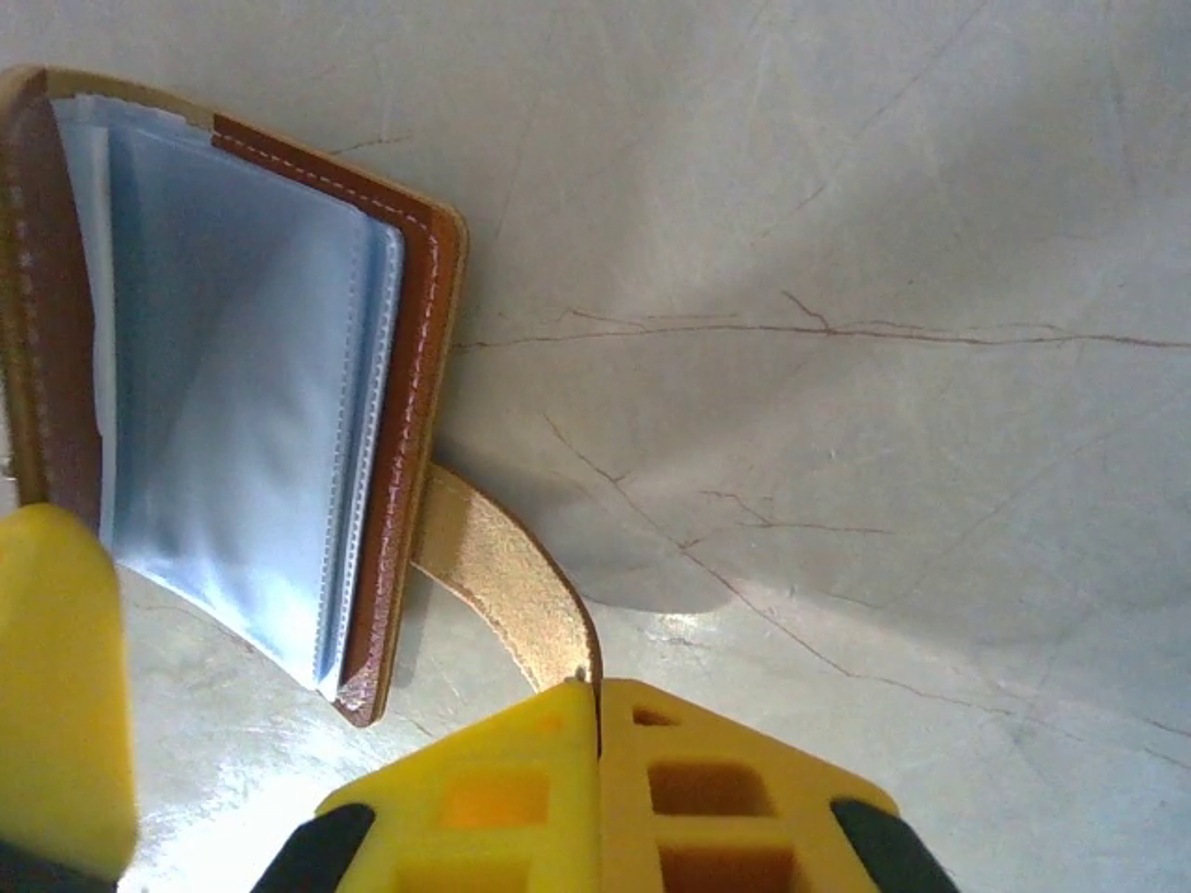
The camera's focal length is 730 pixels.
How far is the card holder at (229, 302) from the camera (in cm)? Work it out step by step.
Real span: about 10.5 cm
Edge pixels: (217, 113), (335, 704)
Span in pixels = sqrt((335 - 217)^2 + (704 - 113)^2) = 603 px
Distance from the camera = focal length * real span / span in pixels = 730 * 10.5 / 603 = 12.7 cm
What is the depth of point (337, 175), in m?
0.106
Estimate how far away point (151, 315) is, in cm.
12.7
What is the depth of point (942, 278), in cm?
8.8
